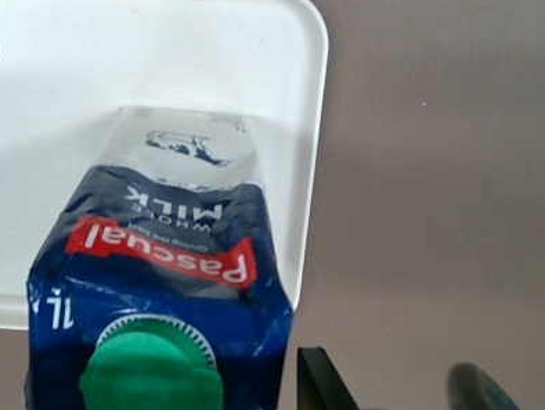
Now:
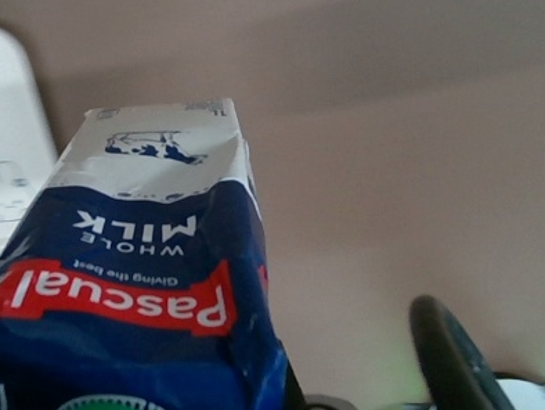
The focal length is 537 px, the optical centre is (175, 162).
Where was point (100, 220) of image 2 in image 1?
moved
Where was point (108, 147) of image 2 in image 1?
moved
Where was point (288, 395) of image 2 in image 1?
on the gripper
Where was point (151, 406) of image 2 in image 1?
moved
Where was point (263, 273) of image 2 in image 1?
moved
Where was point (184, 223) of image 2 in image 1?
moved
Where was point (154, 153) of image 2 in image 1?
moved
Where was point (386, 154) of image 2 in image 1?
out of view
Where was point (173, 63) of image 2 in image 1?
[505, 104]
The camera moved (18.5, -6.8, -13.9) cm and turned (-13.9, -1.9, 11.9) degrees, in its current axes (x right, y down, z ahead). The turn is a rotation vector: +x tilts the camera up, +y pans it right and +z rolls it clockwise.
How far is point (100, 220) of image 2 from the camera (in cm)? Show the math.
Match in image 1: it moved, so can't triangulate
Depth ~ 13.8 cm
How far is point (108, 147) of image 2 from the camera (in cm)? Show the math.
Match in image 1: it moved, so can't triangulate
Depth ~ 18.8 cm
